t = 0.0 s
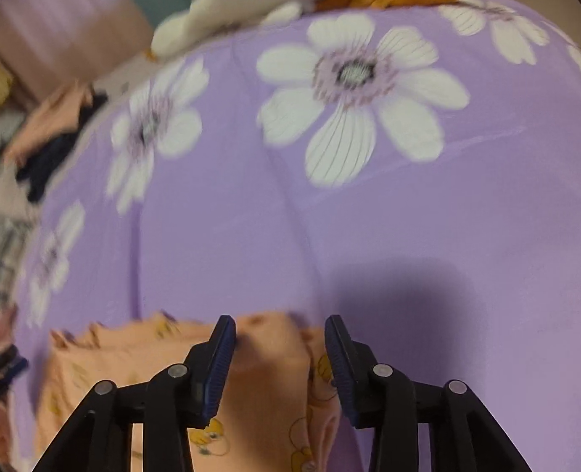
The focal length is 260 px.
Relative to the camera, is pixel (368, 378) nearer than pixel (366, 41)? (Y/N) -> Y
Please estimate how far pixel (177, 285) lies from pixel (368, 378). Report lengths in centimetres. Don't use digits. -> Seventeen centimetres
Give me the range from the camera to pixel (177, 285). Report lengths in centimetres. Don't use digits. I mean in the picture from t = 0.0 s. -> Twenty centimetres
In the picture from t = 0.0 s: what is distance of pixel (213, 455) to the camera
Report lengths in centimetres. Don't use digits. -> Nine centimetres
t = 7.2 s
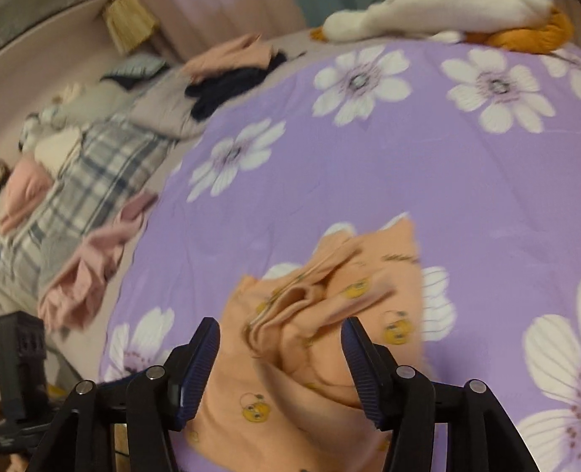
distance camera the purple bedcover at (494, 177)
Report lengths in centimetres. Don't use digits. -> Twenty-four centimetres
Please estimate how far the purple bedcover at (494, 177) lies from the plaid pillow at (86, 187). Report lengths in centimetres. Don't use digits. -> Ninety-three centimetres
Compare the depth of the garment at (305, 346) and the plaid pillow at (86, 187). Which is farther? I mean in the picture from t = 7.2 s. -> The plaid pillow
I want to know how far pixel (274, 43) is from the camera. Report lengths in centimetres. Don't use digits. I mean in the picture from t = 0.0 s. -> Twenty-seven centimetres
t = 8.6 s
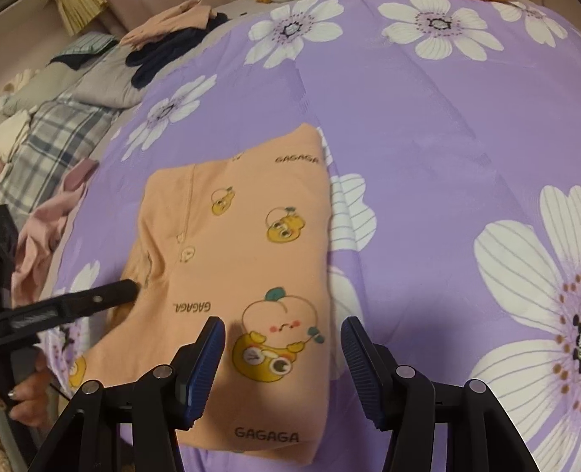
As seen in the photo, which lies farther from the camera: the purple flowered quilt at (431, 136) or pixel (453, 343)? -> The purple flowered quilt at (431, 136)
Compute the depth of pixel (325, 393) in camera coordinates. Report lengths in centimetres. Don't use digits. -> Eleven centimetres
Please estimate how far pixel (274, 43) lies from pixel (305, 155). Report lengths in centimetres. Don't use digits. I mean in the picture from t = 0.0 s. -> Twenty centimetres
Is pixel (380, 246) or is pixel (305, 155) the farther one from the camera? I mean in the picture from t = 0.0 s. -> Pixel (305, 155)
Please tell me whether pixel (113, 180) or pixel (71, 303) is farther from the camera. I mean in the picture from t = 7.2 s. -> Pixel (113, 180)
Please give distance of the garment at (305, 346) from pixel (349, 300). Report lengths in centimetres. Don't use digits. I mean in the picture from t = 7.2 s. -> Five centimetres
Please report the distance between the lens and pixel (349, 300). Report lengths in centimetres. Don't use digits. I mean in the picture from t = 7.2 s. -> Eighteen centimetres
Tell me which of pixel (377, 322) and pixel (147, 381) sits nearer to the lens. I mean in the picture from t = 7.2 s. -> Pixel (147, 381)
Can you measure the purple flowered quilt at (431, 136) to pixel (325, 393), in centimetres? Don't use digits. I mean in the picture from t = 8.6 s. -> Twenty-two centimetres
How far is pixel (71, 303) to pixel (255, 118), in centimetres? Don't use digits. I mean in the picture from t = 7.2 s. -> Sixty-one centimetres
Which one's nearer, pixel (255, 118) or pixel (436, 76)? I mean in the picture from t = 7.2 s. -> Pixel (436, 76)
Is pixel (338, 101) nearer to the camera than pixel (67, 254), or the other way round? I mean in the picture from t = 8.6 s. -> Pixel (338, 101)
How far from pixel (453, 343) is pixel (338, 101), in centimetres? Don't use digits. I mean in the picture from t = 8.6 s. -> Twenty-seven centimetres
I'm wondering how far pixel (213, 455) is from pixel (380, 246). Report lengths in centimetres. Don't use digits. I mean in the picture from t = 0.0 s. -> Sixteen centimetres
